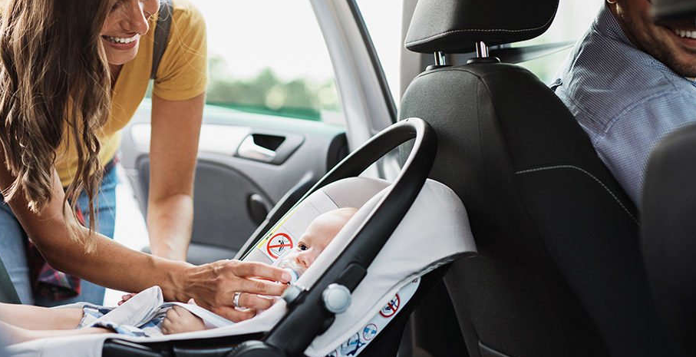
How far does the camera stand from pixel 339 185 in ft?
5.38

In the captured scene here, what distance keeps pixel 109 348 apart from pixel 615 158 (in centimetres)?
91

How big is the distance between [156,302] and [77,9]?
0.55 meters

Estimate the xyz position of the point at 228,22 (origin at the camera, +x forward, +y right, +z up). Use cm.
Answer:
(365, -57, 74)

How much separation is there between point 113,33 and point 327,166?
1.23 meters

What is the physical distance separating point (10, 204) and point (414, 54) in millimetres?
1172

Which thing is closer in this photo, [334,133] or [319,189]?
[319,189]

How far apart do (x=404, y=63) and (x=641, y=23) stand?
0.85 metres

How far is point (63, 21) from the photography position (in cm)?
137

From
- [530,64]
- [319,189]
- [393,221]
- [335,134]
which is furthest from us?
[335,134]

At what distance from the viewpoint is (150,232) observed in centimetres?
194

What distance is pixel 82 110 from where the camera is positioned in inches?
57.4

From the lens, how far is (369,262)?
4.00ft

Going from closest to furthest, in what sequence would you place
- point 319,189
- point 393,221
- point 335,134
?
1. point 393,221
2. point 319,189
3. point 335,134

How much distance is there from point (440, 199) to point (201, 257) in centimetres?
165

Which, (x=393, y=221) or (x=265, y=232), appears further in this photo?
(x=265, y=232)

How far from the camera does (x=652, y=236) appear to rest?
998 mm

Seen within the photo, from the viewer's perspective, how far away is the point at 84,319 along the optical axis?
4.50ft

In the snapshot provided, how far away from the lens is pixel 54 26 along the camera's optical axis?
1371 millimetres

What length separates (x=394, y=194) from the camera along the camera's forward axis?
4.15 ft

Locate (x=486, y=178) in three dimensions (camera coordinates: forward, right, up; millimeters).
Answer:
(1367, 244, 0)

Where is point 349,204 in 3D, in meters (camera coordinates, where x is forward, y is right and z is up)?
(1.62, 0.00, -0.05)
